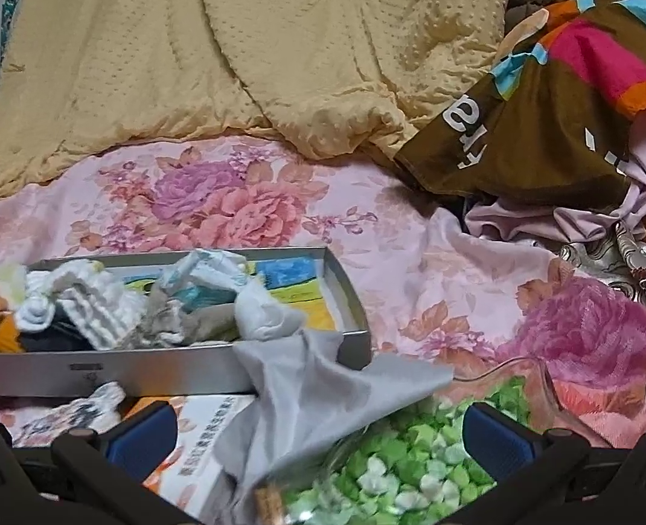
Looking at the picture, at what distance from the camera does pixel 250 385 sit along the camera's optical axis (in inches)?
10.64

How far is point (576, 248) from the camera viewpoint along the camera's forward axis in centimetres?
40.6

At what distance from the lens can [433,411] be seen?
0.687 ft

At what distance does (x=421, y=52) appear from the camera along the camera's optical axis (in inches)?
28.68

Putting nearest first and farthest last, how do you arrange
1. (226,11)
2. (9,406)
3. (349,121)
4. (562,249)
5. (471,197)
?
1. (9,406)
2. (562,249)
3. (471,197)
4. (349,121)
5. (226,11)

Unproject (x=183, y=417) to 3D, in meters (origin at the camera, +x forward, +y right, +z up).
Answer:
(0.243, -0.082, -0.090)

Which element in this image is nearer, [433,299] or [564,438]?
[564,438]

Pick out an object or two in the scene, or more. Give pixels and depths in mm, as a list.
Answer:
- grey cloth (315,392): 221 mm
- tray (134,368): 257 mm
- brown multicoloured garment (587,90): 427 mm
- yellow blanket (255,29): 808 mm

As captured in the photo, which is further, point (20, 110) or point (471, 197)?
point (20, 110)

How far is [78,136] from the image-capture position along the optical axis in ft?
2.25

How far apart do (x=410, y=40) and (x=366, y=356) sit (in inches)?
26.53

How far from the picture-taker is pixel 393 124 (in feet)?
2.06

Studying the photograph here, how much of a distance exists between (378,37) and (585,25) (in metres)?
0.47

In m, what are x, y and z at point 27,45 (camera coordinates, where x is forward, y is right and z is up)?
(0.856, -0.741, 0.568)

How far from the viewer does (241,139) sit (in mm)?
705

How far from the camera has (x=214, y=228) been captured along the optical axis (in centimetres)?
58.8

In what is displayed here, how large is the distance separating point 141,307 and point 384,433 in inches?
7.75

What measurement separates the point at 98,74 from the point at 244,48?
287mm
